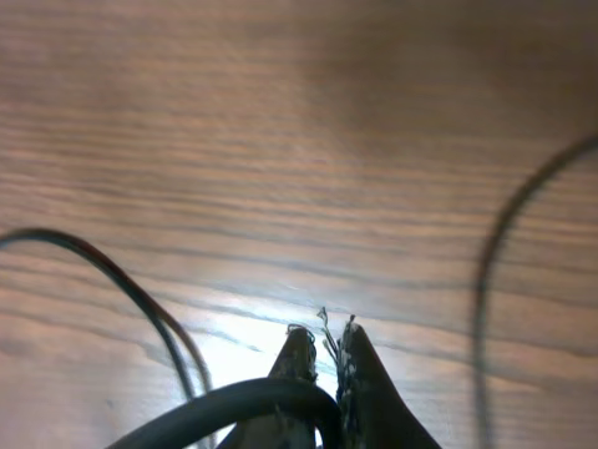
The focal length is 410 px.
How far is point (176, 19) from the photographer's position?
20.0cm

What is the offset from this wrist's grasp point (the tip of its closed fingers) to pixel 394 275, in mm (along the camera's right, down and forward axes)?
(43, -9, 106)

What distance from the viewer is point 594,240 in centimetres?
18.8

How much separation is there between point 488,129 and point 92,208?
0.666 ft

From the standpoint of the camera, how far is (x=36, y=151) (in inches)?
8.47

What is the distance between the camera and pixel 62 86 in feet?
0.69

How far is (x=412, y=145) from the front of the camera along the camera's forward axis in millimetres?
193

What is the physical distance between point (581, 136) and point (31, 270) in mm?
287

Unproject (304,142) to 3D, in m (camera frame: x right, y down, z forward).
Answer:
(0.003, -0.040, 0.199)

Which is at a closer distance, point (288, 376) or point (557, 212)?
point (288, 376)

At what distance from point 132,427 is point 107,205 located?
4.80 inches

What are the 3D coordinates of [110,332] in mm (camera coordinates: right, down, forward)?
(-100, 58, 222)

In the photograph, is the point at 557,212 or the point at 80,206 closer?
the point at 557,212

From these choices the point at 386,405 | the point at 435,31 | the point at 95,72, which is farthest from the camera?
the point at 95,72

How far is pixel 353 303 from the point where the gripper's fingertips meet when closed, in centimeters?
11.2

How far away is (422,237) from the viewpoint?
0.647 ft

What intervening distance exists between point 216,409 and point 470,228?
16.6cm

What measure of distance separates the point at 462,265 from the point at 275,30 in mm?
146

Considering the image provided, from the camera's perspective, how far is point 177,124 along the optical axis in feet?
0.67

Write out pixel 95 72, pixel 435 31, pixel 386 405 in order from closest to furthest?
pixel 386 405 < pixel 435 31 < pixel 95 72

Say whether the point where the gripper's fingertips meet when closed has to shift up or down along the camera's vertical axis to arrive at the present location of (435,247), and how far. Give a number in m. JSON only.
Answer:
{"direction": "up", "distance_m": 0.023}

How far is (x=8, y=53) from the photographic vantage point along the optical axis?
21.1 cm

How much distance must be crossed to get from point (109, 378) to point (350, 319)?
135mm

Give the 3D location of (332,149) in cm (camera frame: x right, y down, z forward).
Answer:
(1.7, -3.7, 19.8)

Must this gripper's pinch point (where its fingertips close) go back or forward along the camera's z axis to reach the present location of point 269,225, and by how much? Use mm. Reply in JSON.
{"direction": "forward", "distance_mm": 111}

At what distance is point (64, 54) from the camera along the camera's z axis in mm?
208

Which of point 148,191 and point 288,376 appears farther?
point 148,191
